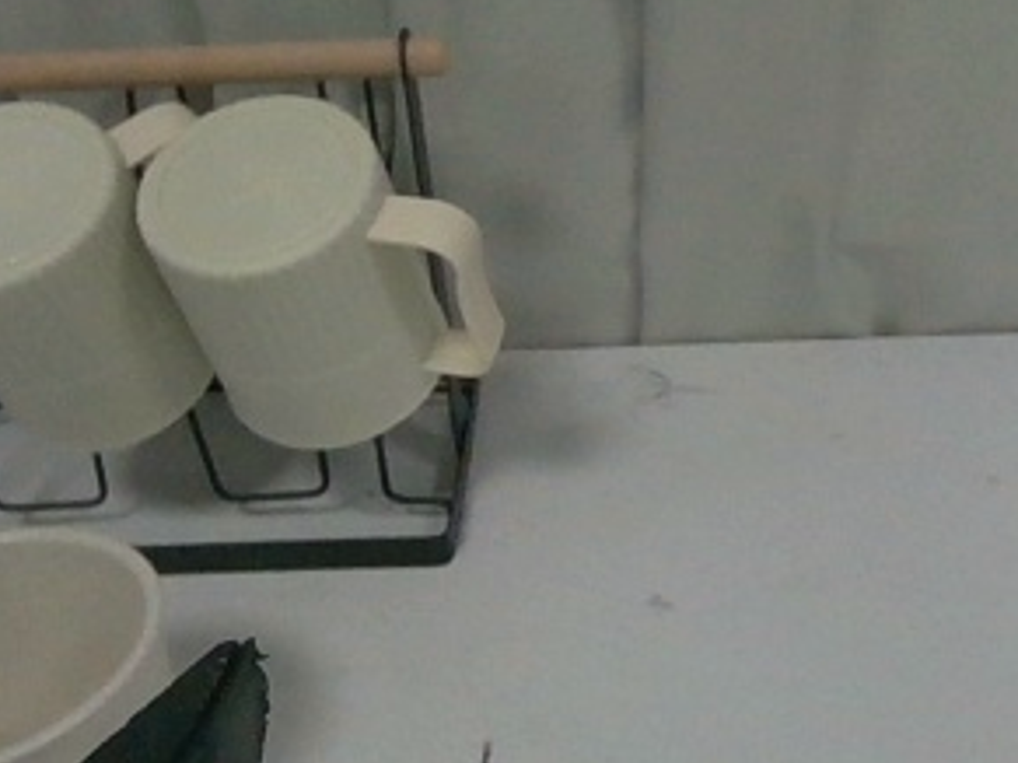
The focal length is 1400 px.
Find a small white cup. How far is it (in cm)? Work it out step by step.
Pixel: (5, 218)
Endpoints: (29, 102), (52, 434)
Size in pixels = sqrt((52 - 29)^2 + (434 - 102)^2) = 333 px
Actual size: about 10.7 cm
Distance from the camera = focal length * actual size / size in pixels = 1400 * 10.7 / 333 = 45.0 cm
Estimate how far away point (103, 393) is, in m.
0.449
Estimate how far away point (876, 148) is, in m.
0.553
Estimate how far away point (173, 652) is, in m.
0.468
